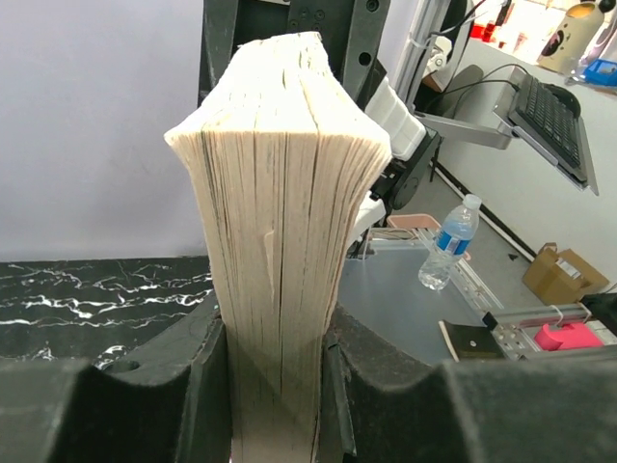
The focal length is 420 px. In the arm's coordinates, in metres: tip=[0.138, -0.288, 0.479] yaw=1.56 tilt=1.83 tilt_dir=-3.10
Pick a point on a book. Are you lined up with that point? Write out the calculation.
Book: at (278, 145)
Where the gripper would land if lowered straight down: below the picture
Offset right in the picture ≈ -0.010 m
Offset up in the picture ≈ -0.038 m (as if seen from straight overhead; perspective puts the point's pixel above the landing spot)
Picture right, in the arm's axes = (cos(yaw), sin(yaw)) = (cos(1.56), sin(1.56)) = (0.011, 1.000)
Picture up, in the arm's axes = (-sin(yaw), cos(yaw)) = (-1.000, 0.011)
Move = offset right * picture right + offset up * picture up = -0.010 * (0.011, 1.000) + (-0.038) * (-1.000, 0.011) = (0.038, -0.010) m
New position = tip + move = (0.138, -0.288) + (0.038, -0.010) = (0.176, -0.298) m
Length of the move = sqrt(0.038^2 + (-0.010)^2) = 0.039 m
Lined up (within 0.02 m)? 0.039 >= 0.02, so no
